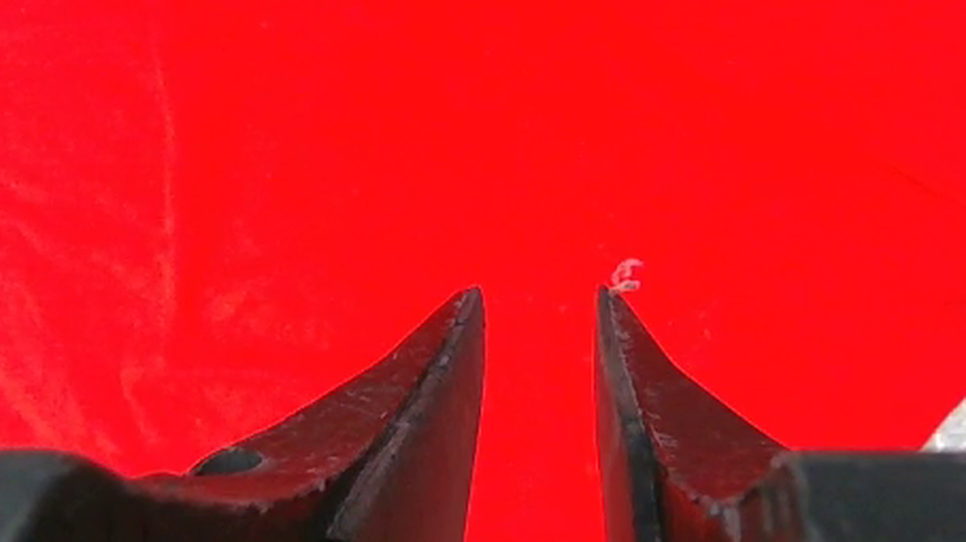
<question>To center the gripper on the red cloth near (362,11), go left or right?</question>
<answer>left</answer>
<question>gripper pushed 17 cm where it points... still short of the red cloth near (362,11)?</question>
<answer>no</answer>
